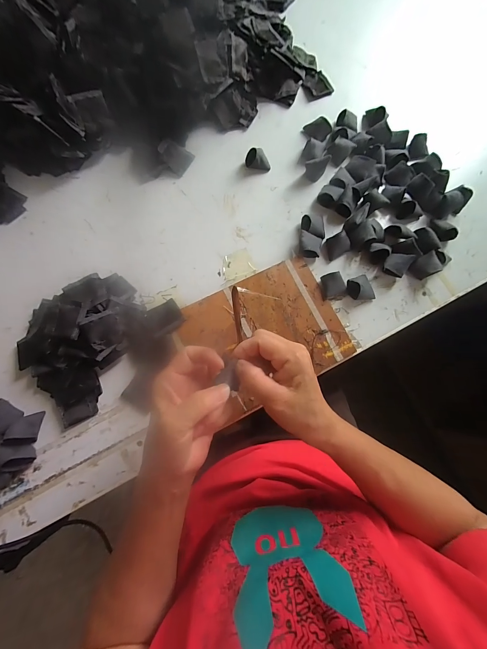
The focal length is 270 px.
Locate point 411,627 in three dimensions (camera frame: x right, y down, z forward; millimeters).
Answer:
(105, 189, 169)

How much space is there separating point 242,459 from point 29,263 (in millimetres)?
449

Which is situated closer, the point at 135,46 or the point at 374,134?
the point at 135,46

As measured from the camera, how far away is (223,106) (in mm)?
480

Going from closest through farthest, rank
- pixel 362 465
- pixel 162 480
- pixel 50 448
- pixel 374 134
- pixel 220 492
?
pixel 162 480
pixel 362 465
pixel 220 492
pixel 50 448
pixel 374 134

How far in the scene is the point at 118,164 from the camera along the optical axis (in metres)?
0.474

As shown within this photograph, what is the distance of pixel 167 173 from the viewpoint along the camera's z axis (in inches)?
18.43

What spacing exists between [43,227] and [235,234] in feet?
1.047

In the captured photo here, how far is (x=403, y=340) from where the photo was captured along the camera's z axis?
1.061m

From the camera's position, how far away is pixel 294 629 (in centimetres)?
18.3

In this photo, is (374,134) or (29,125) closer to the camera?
(29,125)

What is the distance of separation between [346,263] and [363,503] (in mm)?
333

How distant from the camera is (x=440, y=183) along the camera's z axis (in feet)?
1.495

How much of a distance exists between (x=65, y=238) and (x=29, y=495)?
380 mm

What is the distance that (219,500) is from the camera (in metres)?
0.324

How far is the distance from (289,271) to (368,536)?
332mm

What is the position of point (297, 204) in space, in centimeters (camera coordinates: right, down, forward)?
(9.3, -20.8, 46.7)

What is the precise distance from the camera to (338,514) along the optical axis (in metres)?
0.271

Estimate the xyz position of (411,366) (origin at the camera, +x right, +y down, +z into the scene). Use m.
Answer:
(0.640, 0.159, 1.031)

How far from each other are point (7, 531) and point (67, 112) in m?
0.598

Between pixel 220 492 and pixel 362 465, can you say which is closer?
pixel 362 465

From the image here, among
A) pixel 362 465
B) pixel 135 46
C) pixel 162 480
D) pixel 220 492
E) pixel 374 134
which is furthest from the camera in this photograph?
pixel 374 134

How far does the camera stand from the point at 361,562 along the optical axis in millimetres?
210
